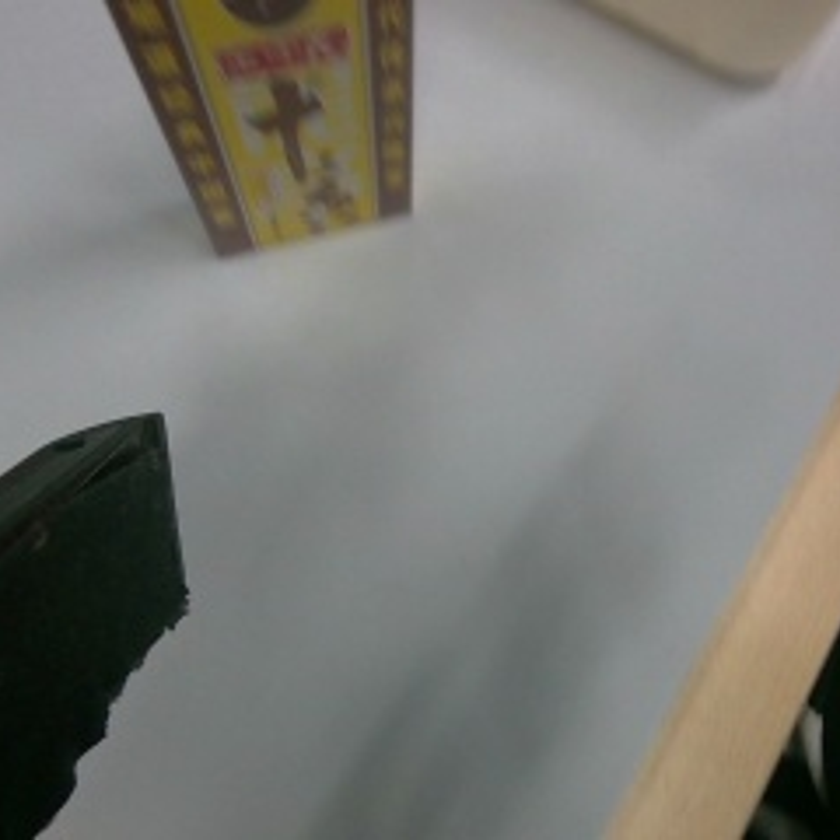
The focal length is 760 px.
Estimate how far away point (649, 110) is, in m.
0.255
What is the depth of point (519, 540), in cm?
20.1
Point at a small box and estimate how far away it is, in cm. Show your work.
Position in the image: (274, 78)
Edges: (162, 127), (411, 127)
Size in the image = 411 - 162 = 249 px
Actual size ≈ 6.0 cm
Distance from the camera = focal length · actual size / size in the image = 760 · 6.0 / 249 = 18.3 cm
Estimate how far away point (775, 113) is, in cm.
26.0
